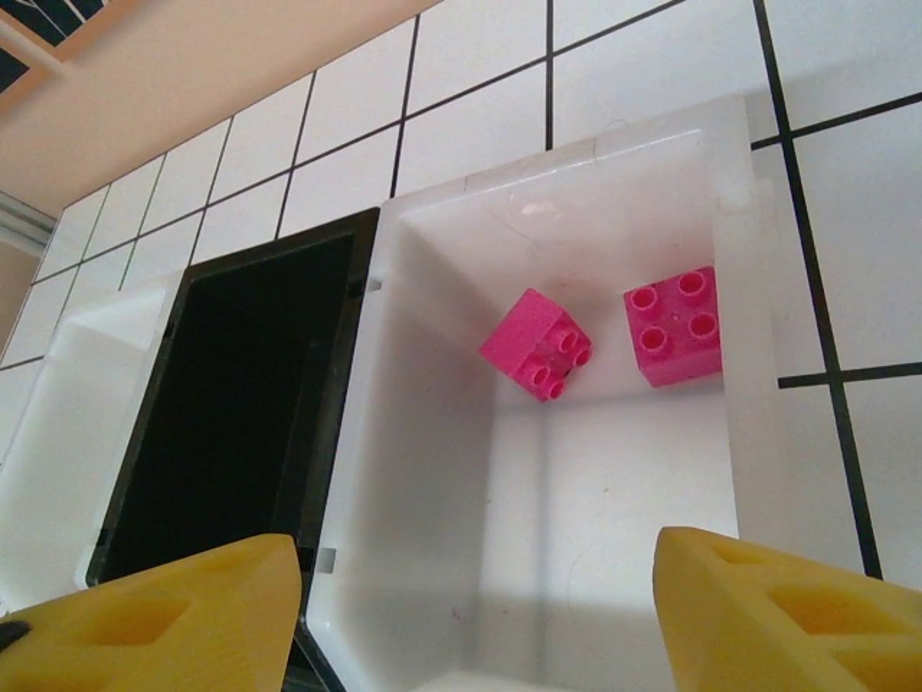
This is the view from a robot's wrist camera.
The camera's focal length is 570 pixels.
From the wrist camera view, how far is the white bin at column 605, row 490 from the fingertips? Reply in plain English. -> The white bin at column 605, row 490 is located 121 millimetres from the end effector's fingertips.
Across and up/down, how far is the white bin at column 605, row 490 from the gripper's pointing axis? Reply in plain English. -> To line the gripper up with the white bin at column 605, row 490 in its own frame, it should move 49 millimetres right and 62 millimetres down.
